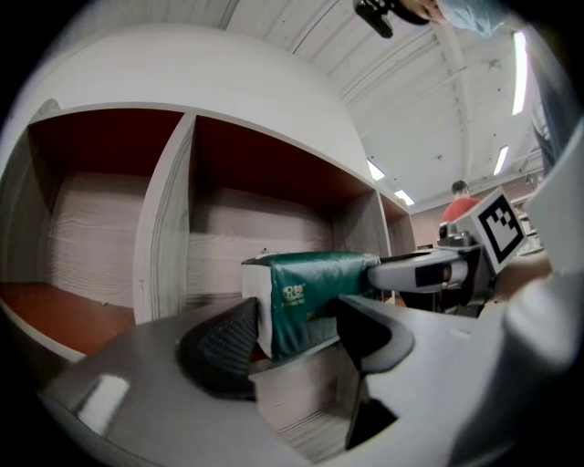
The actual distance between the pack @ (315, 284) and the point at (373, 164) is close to 2312 mm.
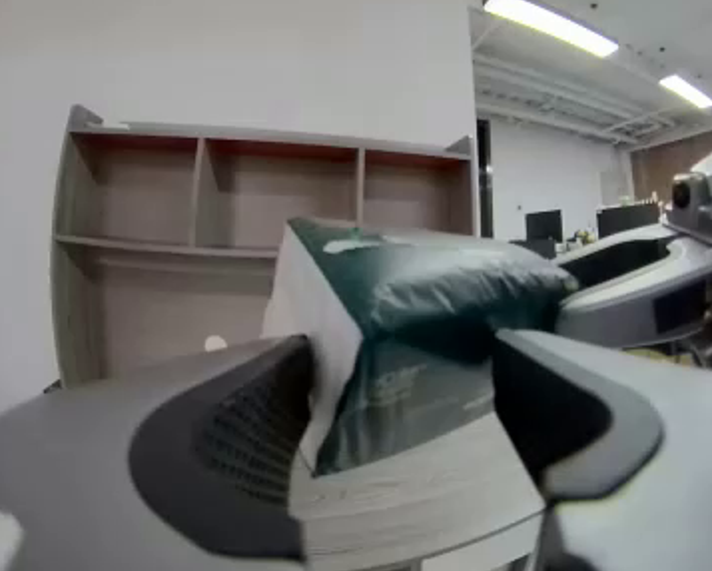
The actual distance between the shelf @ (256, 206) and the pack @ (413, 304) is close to 625 mm.
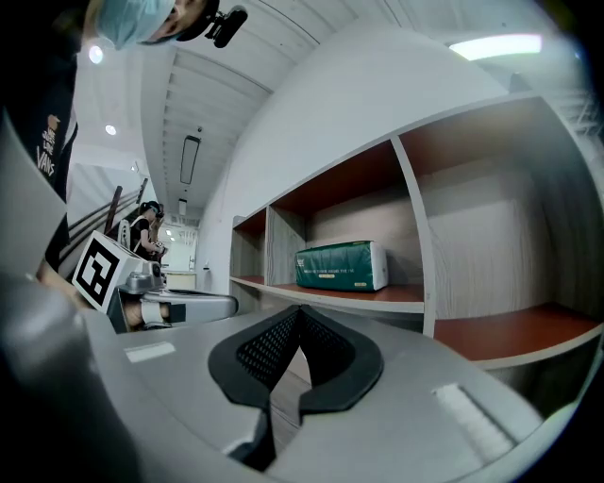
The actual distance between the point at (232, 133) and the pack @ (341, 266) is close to 2346 mm.
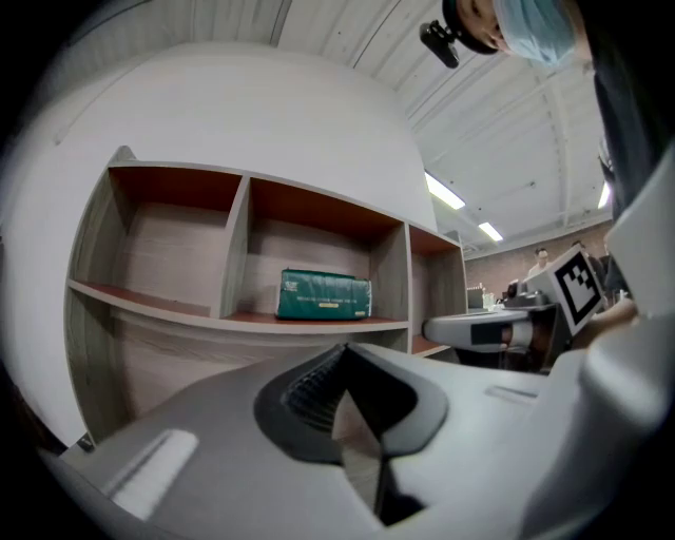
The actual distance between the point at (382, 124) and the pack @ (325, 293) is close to 898 mm.
